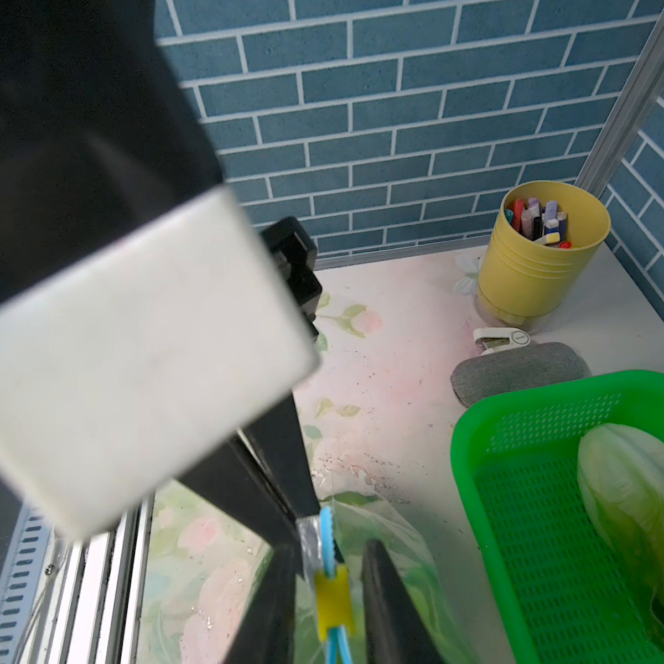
Relative to where the gripper currently aims, the yellow slider lies 0.003 m to the right and 0.002 m down.
